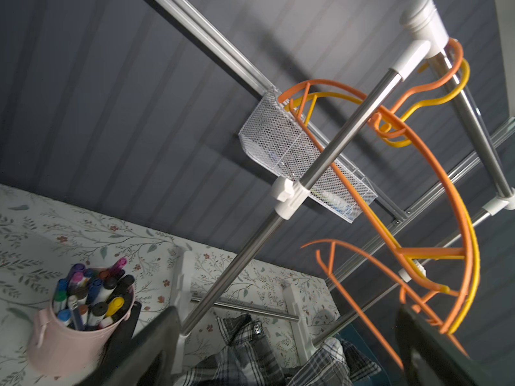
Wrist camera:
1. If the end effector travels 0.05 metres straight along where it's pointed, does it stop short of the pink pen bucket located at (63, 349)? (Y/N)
Y.
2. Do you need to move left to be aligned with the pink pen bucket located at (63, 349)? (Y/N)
Y.
